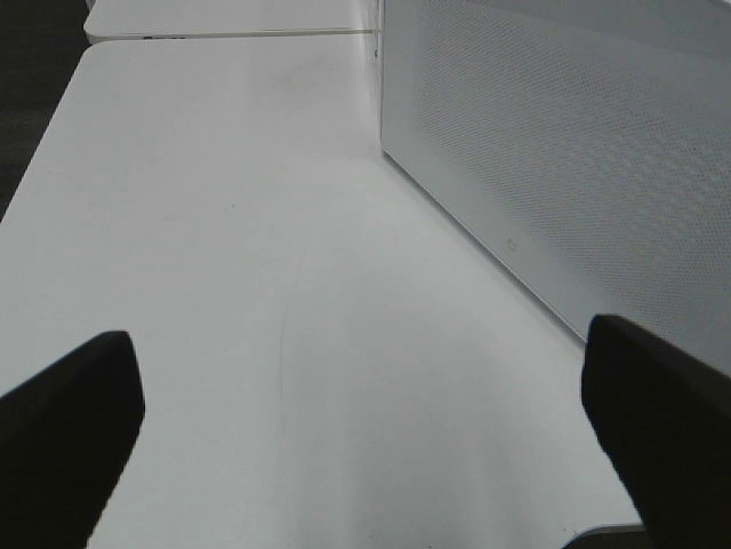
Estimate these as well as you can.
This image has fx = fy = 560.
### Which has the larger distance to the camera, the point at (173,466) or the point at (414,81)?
point at (414,81)

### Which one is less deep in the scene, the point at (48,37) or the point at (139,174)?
point at (139,174)

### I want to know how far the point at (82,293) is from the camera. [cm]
43.3

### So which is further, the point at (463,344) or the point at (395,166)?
point at (395,166)

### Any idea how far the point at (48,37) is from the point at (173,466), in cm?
200.3

